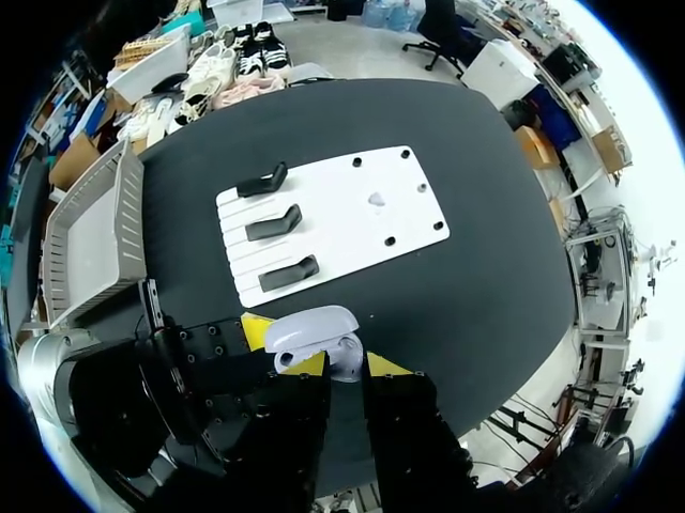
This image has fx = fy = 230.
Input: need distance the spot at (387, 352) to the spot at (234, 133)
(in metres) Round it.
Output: approximately 0.40 m
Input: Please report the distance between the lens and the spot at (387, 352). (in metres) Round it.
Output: approximately 0.28 m
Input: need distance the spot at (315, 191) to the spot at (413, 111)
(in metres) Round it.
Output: approximately 0.26 m
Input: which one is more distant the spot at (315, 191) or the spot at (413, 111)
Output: the spot at (413, 111)
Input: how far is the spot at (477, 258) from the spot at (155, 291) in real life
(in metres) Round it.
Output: approximately 0.40 m
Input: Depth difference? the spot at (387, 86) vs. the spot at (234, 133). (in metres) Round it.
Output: approximately 0.05 m
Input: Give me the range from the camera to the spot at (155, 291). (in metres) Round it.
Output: approximately 0.11 m
